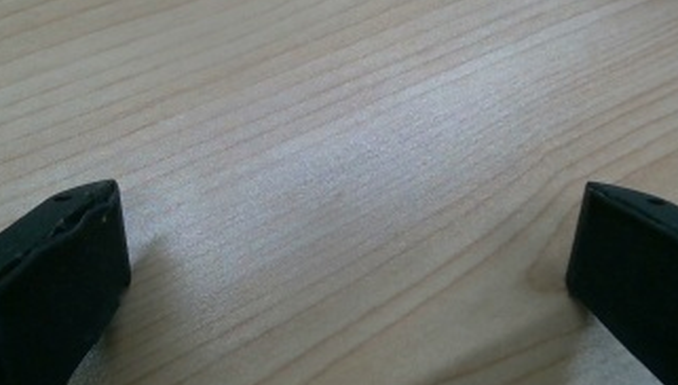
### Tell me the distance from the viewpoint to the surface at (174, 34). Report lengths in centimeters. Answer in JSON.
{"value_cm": 12.2}

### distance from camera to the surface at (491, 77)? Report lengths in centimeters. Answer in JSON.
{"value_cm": 12.3}

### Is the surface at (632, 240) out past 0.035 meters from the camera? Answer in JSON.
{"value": true}

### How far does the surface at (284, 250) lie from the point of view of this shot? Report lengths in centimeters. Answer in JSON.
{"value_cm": 10.1}

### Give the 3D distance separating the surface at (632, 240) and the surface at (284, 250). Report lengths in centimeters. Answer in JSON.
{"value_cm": 6.3}

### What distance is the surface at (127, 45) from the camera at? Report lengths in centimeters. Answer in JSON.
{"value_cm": 11.9}

